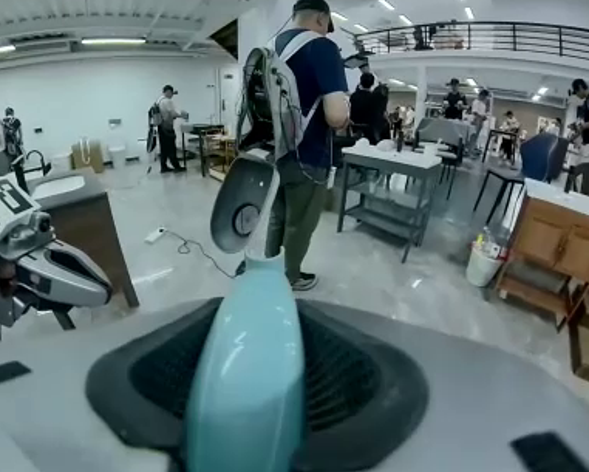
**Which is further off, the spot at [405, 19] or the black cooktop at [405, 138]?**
Not in this picture.

